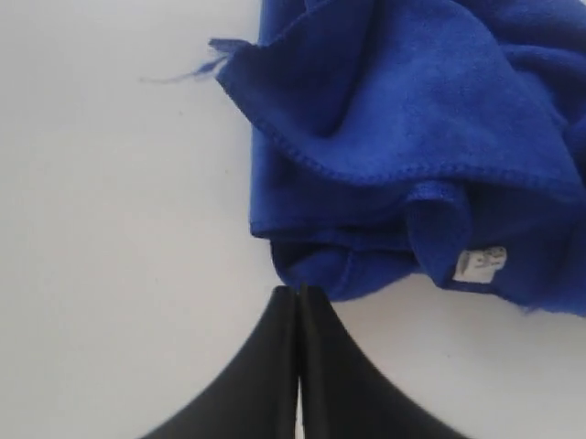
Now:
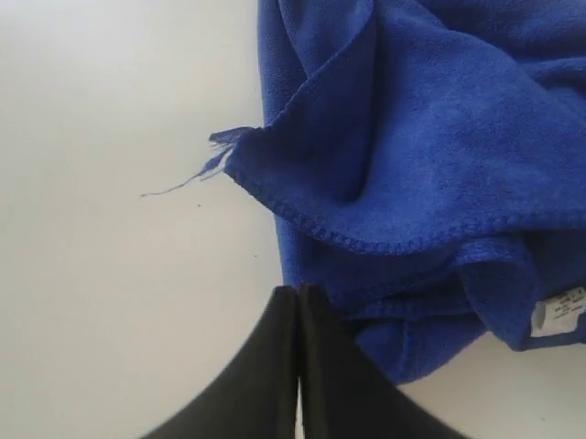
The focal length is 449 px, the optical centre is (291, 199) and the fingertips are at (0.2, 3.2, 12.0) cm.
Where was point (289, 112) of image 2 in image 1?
[286, 38]
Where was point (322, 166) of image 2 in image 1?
[306, 98]
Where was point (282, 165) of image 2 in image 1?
[270, 86]
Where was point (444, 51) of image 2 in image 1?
[435, 15]
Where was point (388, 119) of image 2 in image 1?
[373, 67]
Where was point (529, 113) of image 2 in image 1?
[495, 85]
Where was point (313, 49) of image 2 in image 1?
out of view
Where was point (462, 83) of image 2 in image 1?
[445, 47]
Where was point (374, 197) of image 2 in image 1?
[347, 133]
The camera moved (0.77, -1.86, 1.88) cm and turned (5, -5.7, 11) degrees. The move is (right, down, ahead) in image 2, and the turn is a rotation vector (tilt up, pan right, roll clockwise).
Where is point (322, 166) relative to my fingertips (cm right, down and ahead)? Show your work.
Same point in image 1: (306, 98)
Lens distortion: small
With the camera's turn undone = (306, 98) rotated by (-5, 5.7, -11) degrees = (334, 133)
Disparity in y = 133 - 166 = -33 px
Pixels from centre = 133 - 199 = -66 px
Depth = (focal length * move down - pixels from centre * move ahead) / disparity = (449 * (-1.86) - (-66) * 1.88) / (-33) = (-835.14 - (-124.08)) / (-33) = -711.06 / (-33) = 21.5 cm
Right of the camera = (x - centre x) * depth / focal length = (322 - 291) * 21.5 / 449 = 1.5 cm
Down from the camera = (y - centre y) * depth / focal length = (166 - 199) * 21.5 / 449 = -1.6 cm
From the fingertips = (right, down, depth) - fingertips = (1.5, -1.6, 21.5) - (0.2, 3.2, 12.0) = (1.3, -4.8, 9.5) cm
Between the fingers? no
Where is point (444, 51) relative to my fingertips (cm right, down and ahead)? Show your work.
Same point in image 1: (435, 15)
Lens distortion: small
With the camera's turn undone = (435, 15) rotated by (-5, 5.7, -11) degrees = (445, 26)
Disparity in y = 26 - 51 = -25 px
Pixels from centre = 26 - 199 = -173 px
Depth = (focal length * move down - pixels from centre * move ahead) / disparity = (449 * (-1.86) - (-173) * 1.88) / (-25) = (-835.14 - (-325.24)) / (-25) = -509.9 / (-25) = 20.4 cm
Right of the camera = (x - centre x) * depth / focal length = (444 - 291) * 20.4 / 449 = 7.0 cm
Down from the camera = (y - centre y) * depth / focal length = (51 - 199) * 20.4 / 449 = -6.7 cm
From the fingertips = (right, down, depth) - fingertips = (7.0, -6.7, 20.4) - (0.2, 3.2, 12.0) = (6.8, -9.9, 8.4) cm
Between the fingers? no
